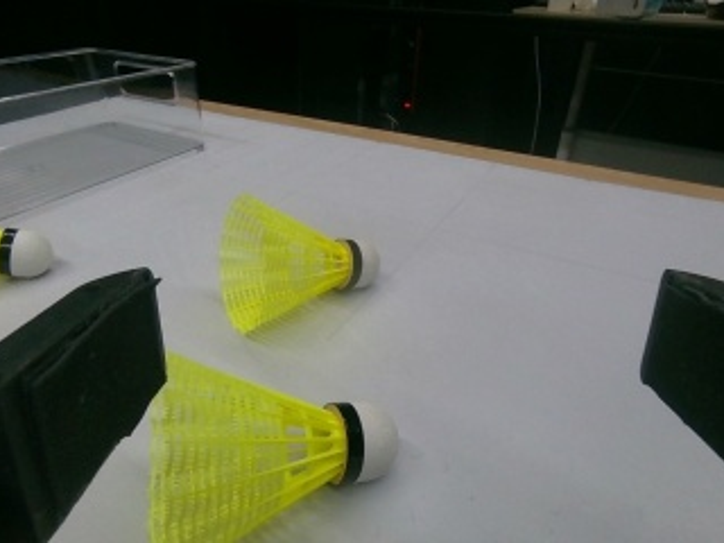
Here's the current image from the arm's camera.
the spot at <618, 290> depth estimate: 0.28 meters
estimated depth of the spot at <428, 492>: 0.17 meters
the spot at <440, 166> camera range: 0.44 meters
the spot at <331, 340> range from camera: 0.23 meters
direct distance the spot at <195, 292>–the spot at <331, 340>: 0.08 meters
the spot at <195, 292> depth from viewpoint: 0.27 meters
